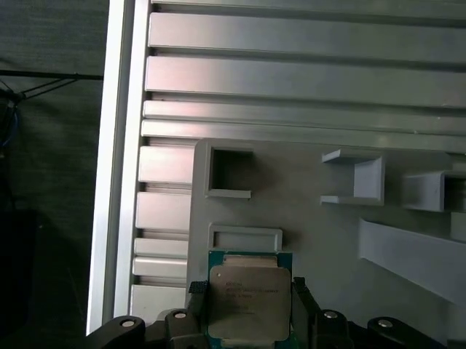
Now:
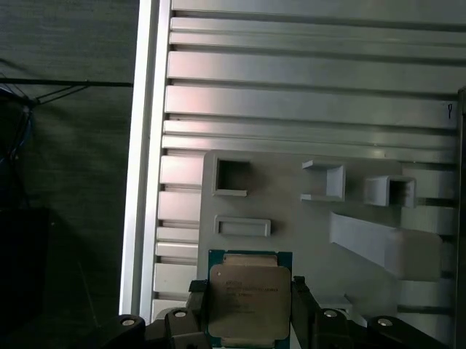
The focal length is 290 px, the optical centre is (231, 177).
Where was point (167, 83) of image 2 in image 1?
[148, 54]
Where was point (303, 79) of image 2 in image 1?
[321, 48]
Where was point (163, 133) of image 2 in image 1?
[143, 117]
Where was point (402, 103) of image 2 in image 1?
[449, 78]
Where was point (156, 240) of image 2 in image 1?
[134, 254]
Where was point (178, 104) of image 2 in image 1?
[161, 80]
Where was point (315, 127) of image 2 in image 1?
[338, 109]
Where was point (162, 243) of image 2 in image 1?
[141, 259]
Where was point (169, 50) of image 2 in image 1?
[150, 12]
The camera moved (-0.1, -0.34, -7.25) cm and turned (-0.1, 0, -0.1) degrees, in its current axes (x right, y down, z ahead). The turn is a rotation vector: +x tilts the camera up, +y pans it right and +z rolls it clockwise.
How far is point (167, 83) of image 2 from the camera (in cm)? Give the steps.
Match in image 1: (148, 54)
Lens distortion: small
Without the rotation = (148, 54) rotated by (0.1, 0, 0.1) degrees = (148, 53)
Shift in y = 53 - 83 = -30 px
Pixels from centre = 53 - 177 = -124 px
Depth = (focal length × move down - pixels from centre × move ahead) / shift = (290 × (-0.34) - (-124) × (-7.25)) / (-30) = (-98.6 - 899) / (-30) = -997.6 / (-30) = 33.3 cm
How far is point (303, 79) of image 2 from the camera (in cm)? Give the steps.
Match in image 1: (321, 48)
Lens distortion: small
Without the rotation = (321, 48) rotated by (0.1, 0, 0.1) degrees = (321, 48)
Shift in y = 48 - 79 = -31 px
Pixels from centre = 48 - 177 = -129 px
Depth = (focal length × move down - pixels from centre × move ahead) / shift = (290 × (-0.34) - (-129) × (-7.25)) / (-31) = (-98.6 - 935.25) / (-31) = -1033.85 / (-31) = 33.3 cm
